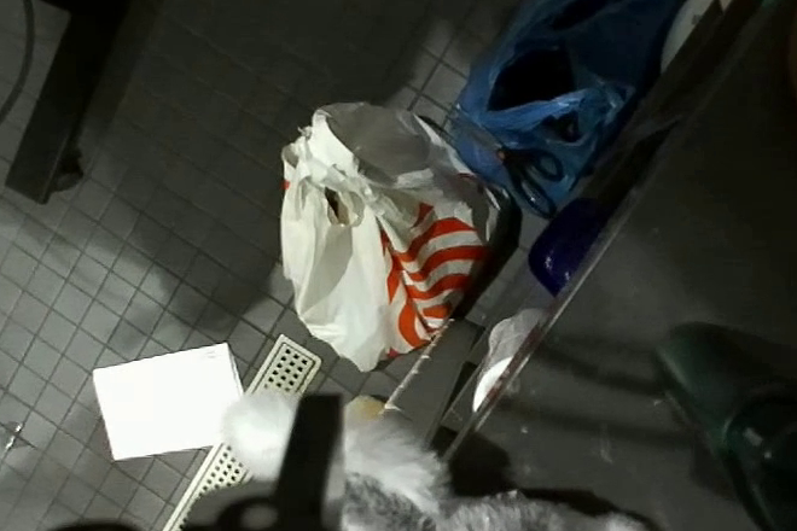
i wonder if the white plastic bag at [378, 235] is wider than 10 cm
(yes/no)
yes
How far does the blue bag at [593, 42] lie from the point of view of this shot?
96.3 cm
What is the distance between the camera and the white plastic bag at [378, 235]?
105.3 cm
